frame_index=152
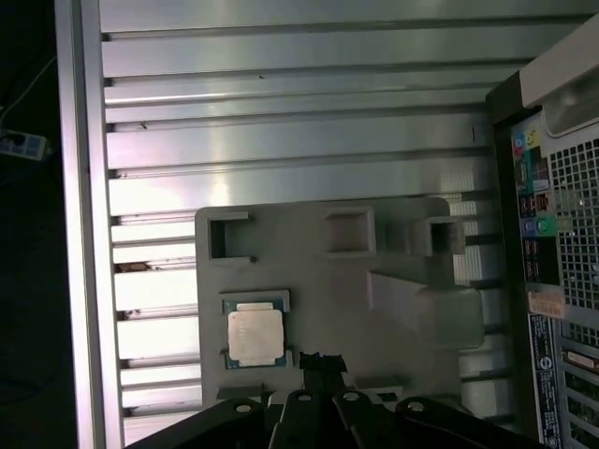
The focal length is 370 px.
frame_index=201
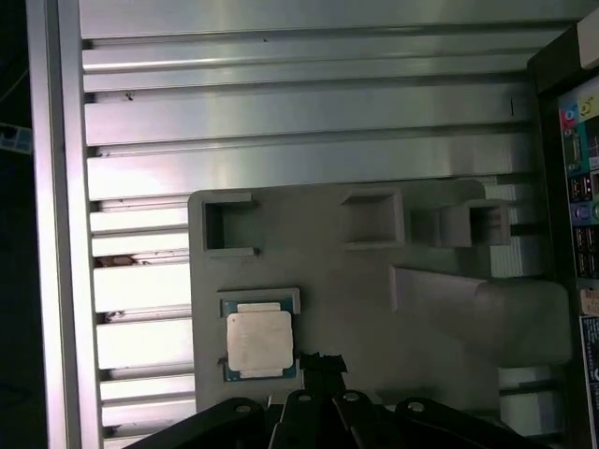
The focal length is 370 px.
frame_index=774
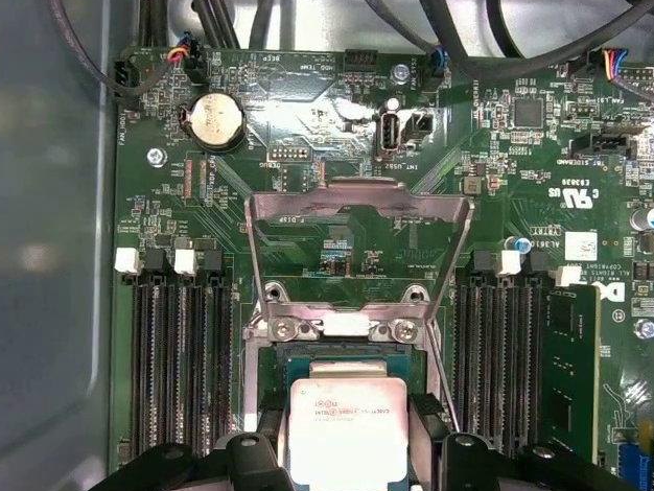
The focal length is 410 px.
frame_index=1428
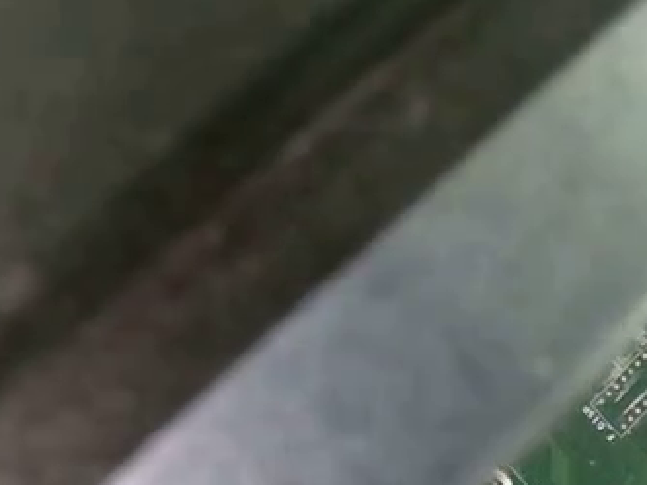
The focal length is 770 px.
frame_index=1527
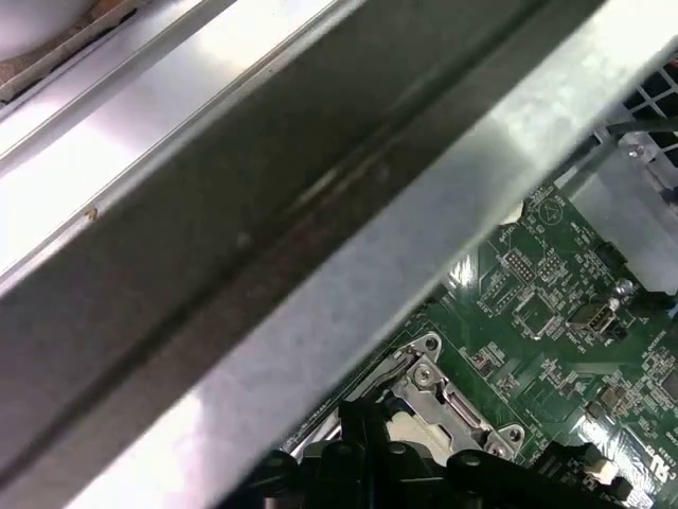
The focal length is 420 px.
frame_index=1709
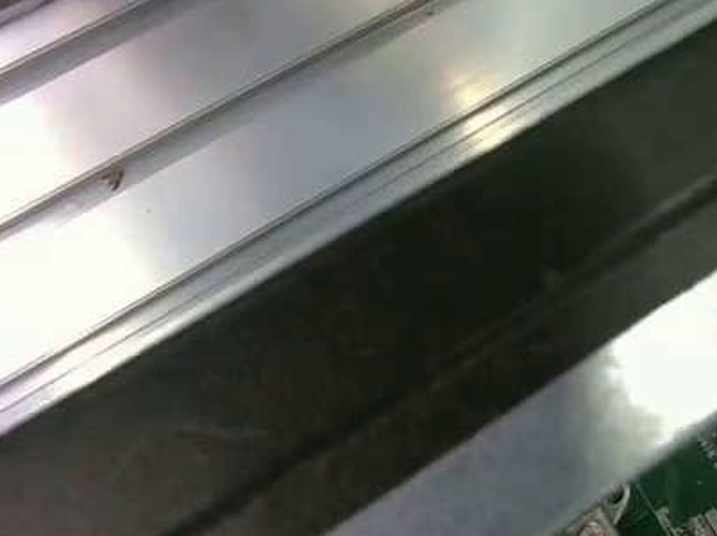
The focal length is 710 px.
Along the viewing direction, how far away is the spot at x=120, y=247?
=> 209 millimeters
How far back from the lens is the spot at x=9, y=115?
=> 213 millimeters
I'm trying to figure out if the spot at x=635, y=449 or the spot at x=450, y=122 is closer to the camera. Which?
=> the spot at x=635, y=449
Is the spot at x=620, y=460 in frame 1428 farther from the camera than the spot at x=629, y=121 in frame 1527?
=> no
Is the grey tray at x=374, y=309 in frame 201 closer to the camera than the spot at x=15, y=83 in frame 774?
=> no
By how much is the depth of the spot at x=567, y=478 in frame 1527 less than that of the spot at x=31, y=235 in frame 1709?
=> 28 millimeters
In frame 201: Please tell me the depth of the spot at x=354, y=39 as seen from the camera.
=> 279 millimeters
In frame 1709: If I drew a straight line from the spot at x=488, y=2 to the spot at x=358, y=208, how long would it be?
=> 80 millimeters
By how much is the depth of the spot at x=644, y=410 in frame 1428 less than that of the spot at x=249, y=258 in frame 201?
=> 82 millimeters
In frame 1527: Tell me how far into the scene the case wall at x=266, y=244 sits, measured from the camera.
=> 28 millimeters
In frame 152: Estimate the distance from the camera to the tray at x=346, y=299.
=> 311 millimeters
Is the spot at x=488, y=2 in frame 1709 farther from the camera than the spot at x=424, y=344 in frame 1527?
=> yes
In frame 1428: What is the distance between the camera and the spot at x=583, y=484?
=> 175 millimeters
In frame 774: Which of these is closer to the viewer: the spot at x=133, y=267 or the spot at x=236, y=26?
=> the spot at x=133, y=267
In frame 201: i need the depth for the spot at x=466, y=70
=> 283 millimeters
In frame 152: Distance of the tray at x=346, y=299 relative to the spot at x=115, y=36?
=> 302 millimeters
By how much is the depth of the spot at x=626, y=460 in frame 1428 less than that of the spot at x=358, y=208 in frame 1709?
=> 35 millimeters
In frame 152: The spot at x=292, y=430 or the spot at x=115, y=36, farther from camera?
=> the spot at x=115, y=36
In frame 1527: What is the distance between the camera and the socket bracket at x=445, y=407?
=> 177 millimeters
